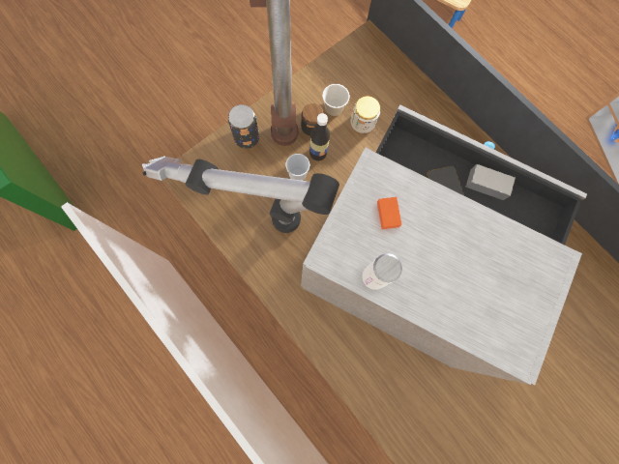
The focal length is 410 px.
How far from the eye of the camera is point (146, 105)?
7.624 ft

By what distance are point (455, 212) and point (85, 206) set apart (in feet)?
6.496

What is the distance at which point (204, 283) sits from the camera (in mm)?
2090

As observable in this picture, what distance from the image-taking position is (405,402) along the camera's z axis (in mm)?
1207

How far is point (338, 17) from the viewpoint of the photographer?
2.512 m

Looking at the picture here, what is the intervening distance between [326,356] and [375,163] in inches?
24.49

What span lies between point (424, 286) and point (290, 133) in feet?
2.436

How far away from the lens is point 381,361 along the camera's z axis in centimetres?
123.3

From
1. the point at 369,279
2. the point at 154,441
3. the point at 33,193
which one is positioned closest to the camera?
the point at 369,279

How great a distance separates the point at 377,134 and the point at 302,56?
1.276 m

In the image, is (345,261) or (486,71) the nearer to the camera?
(345,261)

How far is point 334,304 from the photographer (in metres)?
1.265

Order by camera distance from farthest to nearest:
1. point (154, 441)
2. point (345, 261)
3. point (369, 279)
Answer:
point (154, 441) → point (345, 261) → point (369, 279)

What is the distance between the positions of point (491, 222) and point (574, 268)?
199 millimetres

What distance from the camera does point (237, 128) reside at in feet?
4.115

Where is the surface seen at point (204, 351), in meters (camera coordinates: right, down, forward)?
(-0.348, 0.396, 1.344)

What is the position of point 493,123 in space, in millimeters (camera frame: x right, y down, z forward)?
(622, -367, 1370)

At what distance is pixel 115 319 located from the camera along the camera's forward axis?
2.032 meters

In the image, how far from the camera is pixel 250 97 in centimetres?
235.9

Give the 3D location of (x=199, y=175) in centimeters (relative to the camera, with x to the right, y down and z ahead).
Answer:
(-30.6, -15.7, 113.0)

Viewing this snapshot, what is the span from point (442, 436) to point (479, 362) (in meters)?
0.444
